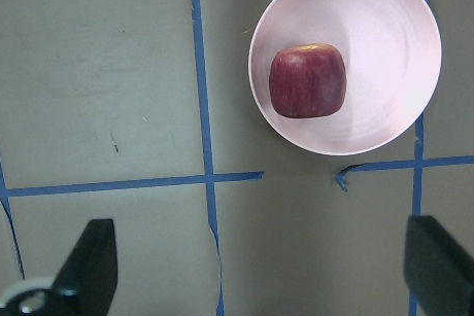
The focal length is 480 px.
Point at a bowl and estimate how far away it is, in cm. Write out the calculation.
Position in the image: (357, 8)
Edge pixels: (248, 59), (440, 59)
Size in the image = 440 − 248 = 192 px
Actual size ≈ 19.6 cm
Distance from the camera = focal length × actual size / size in the image = 480 × 19.6 / 192 = 49.0 cm
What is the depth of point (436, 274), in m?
0.123
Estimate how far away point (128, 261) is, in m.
0.576
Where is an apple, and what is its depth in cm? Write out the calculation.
Position in the image: (306, 75)
Edge pixels: (269, 80), (345, 80)
Size in the image = 345 − 269 = 76 px
Actual size ≈ 7.2 cm
Distance from the camera = focal length × actual size / size in the image = 480 × 7.2 / 76 = 45.5 cm
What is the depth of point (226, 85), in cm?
52.3
